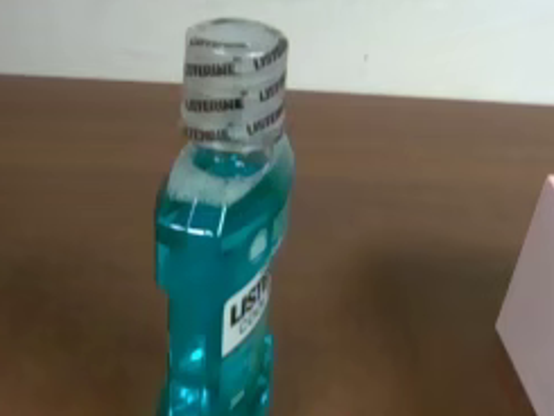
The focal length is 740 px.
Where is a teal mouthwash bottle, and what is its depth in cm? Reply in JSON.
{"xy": [220, 213], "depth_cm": 22.0}
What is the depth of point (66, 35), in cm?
59.5
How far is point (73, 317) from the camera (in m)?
0.363
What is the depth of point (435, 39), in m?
0.619
